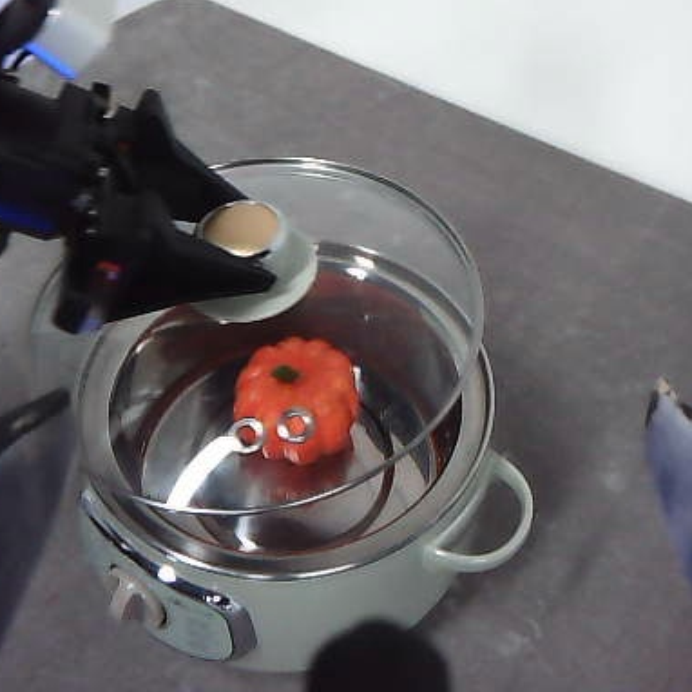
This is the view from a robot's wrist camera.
Relative to the gripper, the lid is on the right.
The lid sits 53.9 centimeters from the camera.
